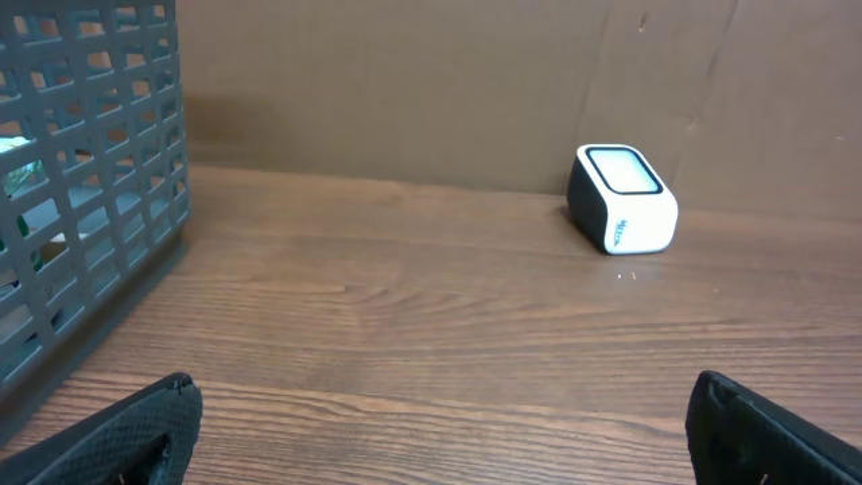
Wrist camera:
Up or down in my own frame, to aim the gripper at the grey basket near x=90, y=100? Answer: Move up.
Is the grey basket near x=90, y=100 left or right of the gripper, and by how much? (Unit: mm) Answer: Should be 204 millimetres to the left.
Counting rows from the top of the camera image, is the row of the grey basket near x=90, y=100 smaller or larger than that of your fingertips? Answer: The row number is smaller for the grey basket near x=90, y=100.
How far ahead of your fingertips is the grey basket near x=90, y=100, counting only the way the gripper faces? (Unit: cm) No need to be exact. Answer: 20 centimetres more.
